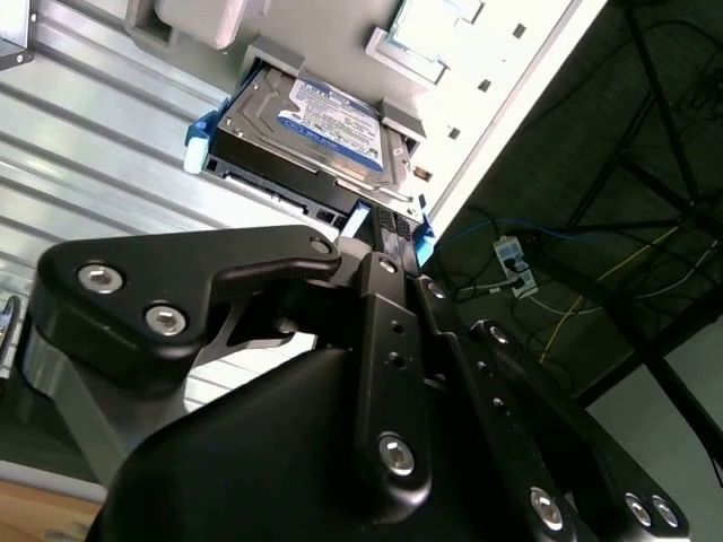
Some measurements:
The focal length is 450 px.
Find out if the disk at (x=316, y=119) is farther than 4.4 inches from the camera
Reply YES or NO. YES.
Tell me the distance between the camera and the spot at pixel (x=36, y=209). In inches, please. About 14.9 inches.
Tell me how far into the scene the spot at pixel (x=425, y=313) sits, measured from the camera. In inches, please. About 4.6 inches.
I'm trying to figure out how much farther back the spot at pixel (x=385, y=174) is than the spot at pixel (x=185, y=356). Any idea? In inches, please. About 6.3 inches.
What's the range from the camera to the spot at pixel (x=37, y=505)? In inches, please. About 43.2 inches.
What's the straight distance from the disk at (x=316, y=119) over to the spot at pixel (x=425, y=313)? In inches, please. About 6.3 inches.
